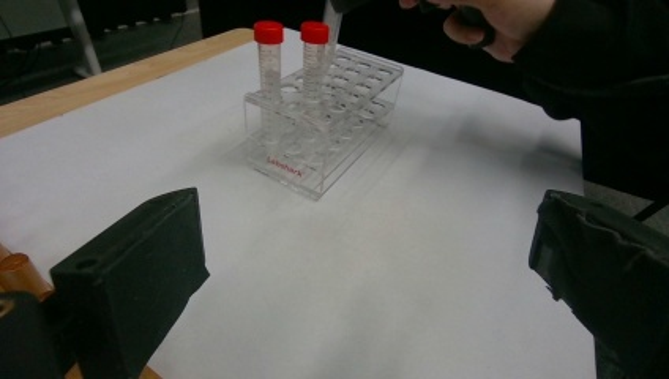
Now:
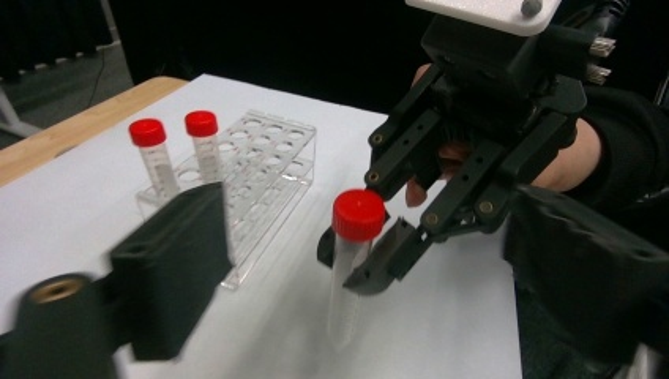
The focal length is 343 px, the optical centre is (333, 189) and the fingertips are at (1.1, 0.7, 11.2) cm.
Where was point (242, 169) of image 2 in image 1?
[335, 92]
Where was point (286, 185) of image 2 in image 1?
[364, 125]
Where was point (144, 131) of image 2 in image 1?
[267, 29]
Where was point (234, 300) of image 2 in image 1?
[315, 208]
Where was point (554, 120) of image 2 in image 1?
out of view
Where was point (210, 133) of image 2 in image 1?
[322, 41]
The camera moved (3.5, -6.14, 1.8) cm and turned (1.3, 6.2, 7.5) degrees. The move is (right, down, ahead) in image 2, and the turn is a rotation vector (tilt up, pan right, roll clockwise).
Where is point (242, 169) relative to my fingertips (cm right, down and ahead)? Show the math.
In image 1: (335, 92)
Lens distortion: small
Without the rotation = (335, 92) rotated by (-1.3, -6.2, -7.5) degrees = (286, 103)
Disparity in y = 103 - 169 = -66 px
Pixels from centre = 103 - 189 = -86 px
Depth = (focal length · move down - pixels from centre · move ahead) / disparity = (343 · (-6.14) - (-86) · 1.8) / (-66) = (-2106.02 - (-154.8)) / (-66) = -1951.22 / (-66) = 29.6 cm
Right of the camera = (x - centre x) · depth / focal length = (242 - 333) · 29.6 / 343 = -7.9 cm
Down from the camera = (y - centre y) · depth / focal length = (169 - 189) · 29.6 / 343 = -1.7 cm
Offset = (right, down, depth) - fingertips = (-7.9, -1.7, 29.6) - (1.1, 0.7, 11.2) = (-9.0, -2.4, 18.4) cm
Between the fingers? no
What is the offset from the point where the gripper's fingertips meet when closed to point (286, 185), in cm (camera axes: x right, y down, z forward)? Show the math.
In image 1: (364, 125)
Lens distortion: small
Without the rotation = (364, 125) rotated by (-1.3, -6.2, -7.5) degrees = (319, 132)
Disparity in y = 132 - 185 = -53 px
Pixels from centre = 132 - 189 = -57 px
Depth = (focal length · move down - pixels from centre · move ahead) / disparity = (343 · (-6.14) - (-57) · 1.8) / (-53) = (-2106.02 - (-102.6)) / (-53) = -2003.42 / (-53) = 37.8 cm
Right of the camera = (x - centre x) · depth / focal length = (286 - 333) · 37.8 / 343 = -5.2 cm
Down from the camera = (y - centre y) · depth / focal length = (185 - 189) · 37.8 / 343 = -0.4 cm
Offset = (right, down, depth) - fingertips = (-5.2, -0.4, 37.8) - (1.1, 0.7, 11.2) = (-6.3, -1.1, 26.6) cm
Between the fingers? no
